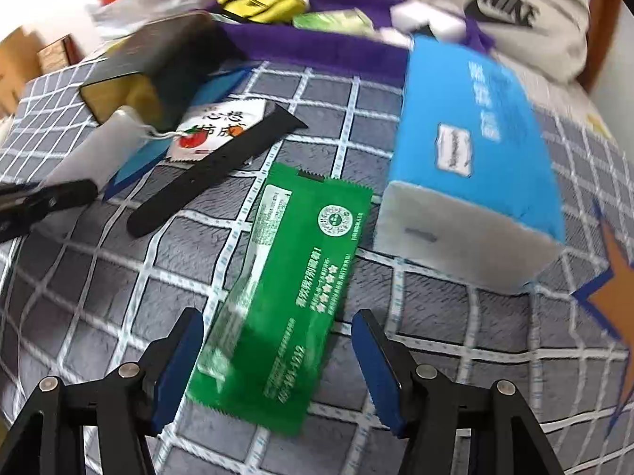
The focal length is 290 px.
[request] Would a ruler show the green packet as wider than 70 mm? (Y/N)
[reply] N.
[request] Of the two, the green packet and the white tomato sachet, which is closest to the camera? Answer in a sentence.
[reply] I'd say the green packet.
[request] How far is the blue tissue pack at (474,145) from the black watch strap at (215,169)? Use mm. Roughly is fine. Tell me briefly.
[reply] About 146 mm apart.
